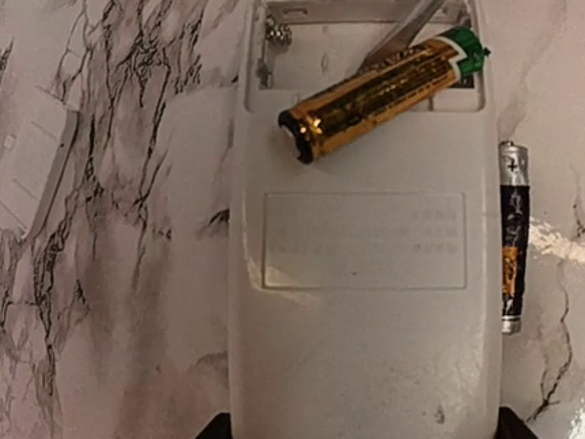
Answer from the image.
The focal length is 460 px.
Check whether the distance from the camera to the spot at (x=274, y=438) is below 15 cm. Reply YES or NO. YES.
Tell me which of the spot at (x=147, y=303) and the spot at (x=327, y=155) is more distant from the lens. The spot at (x=147, y=303).
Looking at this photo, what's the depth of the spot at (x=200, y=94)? 12.9 cm.
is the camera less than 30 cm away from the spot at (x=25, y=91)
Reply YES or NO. YES.
